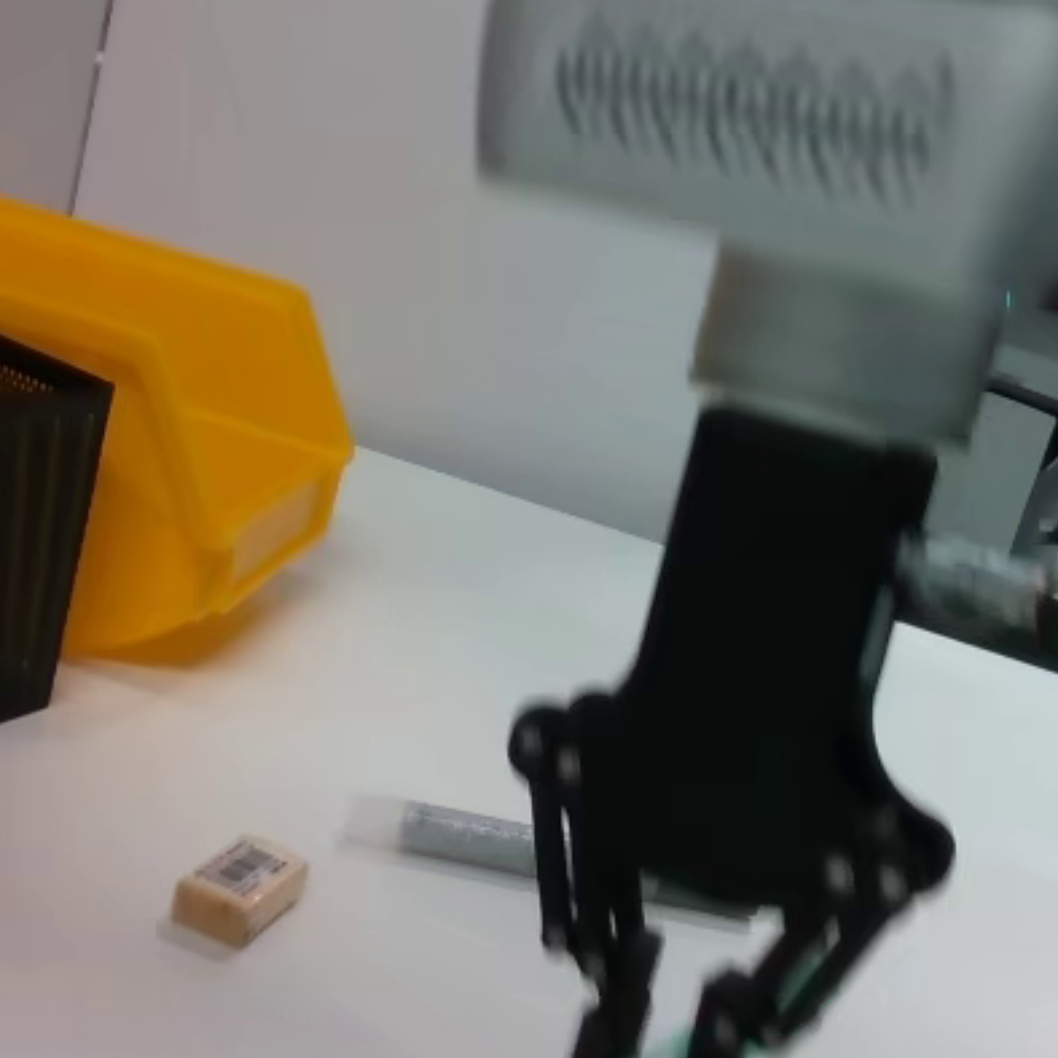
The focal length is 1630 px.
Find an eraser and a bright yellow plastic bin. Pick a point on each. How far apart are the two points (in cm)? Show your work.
Eraser: at (237, 892), depth: about 42.9 cm
Bright yellow plastic bin: at (226, 441), depth: about 66.1 cm
Gap in the image plane: about 13.4 cm
Depth gap = 66.1 - 42.9 = 23.2 cm
Total distance = sqrt(gap in the image plane^2 + depth gap^2) = sqrt(13.4^2 + 23.2^2) = 26.8 cm
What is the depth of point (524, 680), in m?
0.644
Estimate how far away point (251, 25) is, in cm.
88.8
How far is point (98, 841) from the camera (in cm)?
45.8
